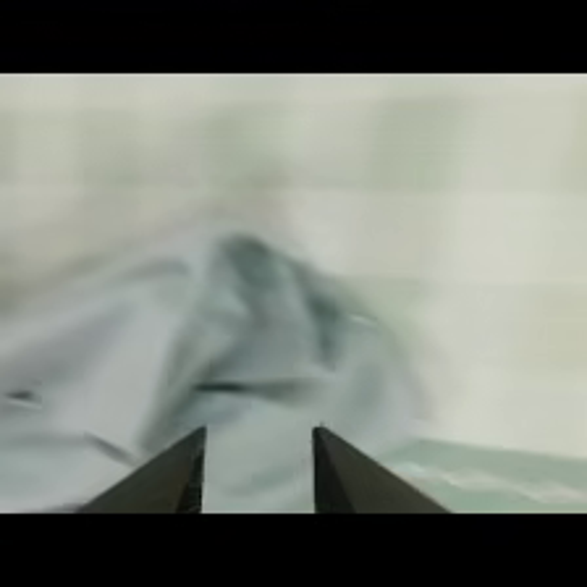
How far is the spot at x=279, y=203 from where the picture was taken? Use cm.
Its depth is about 29.0 centimeters.
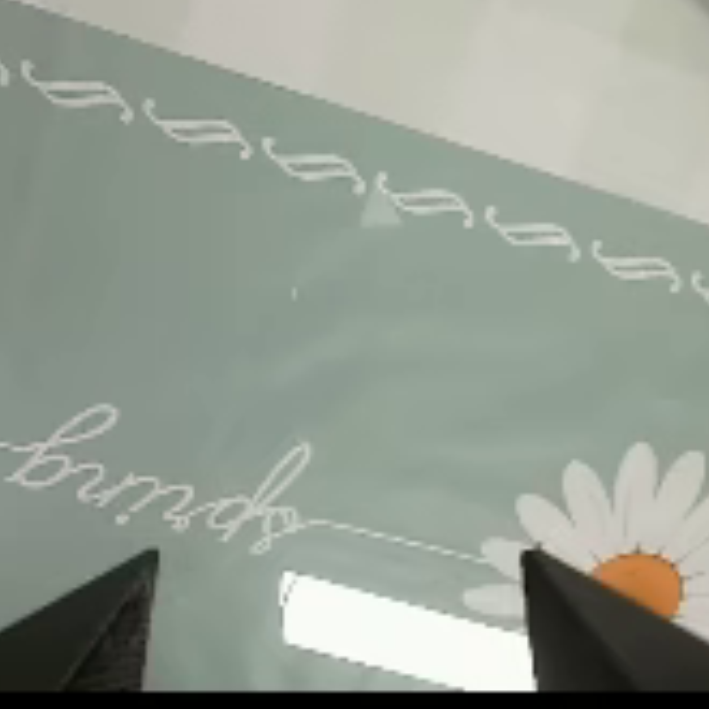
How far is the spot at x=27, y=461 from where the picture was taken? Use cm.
Its depth is about 32.5 centimeters.
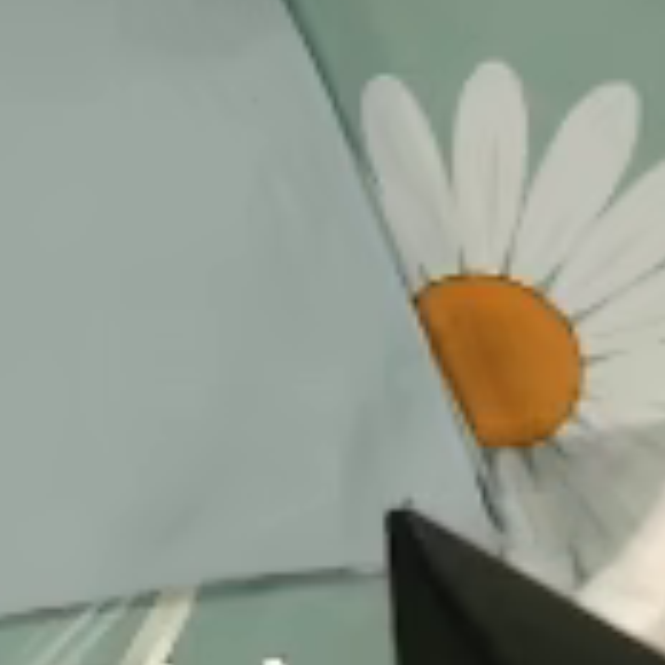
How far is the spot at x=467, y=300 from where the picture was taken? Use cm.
Its depth is about 26.7 centimeters.
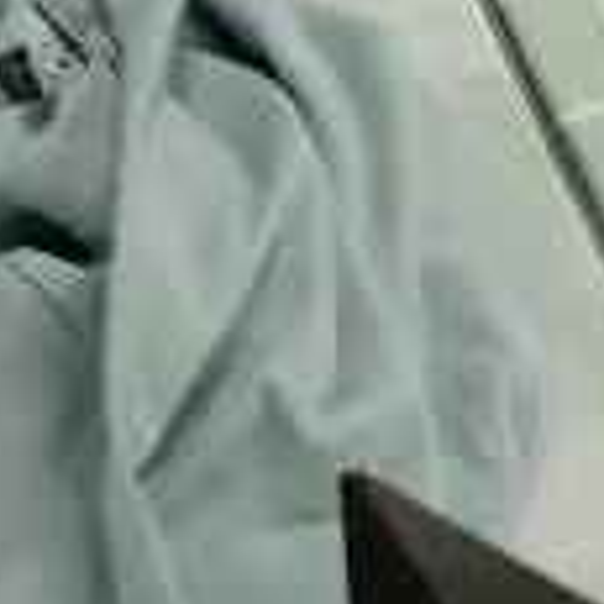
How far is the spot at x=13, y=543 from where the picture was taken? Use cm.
Its depth is about 33.2 centimeters.
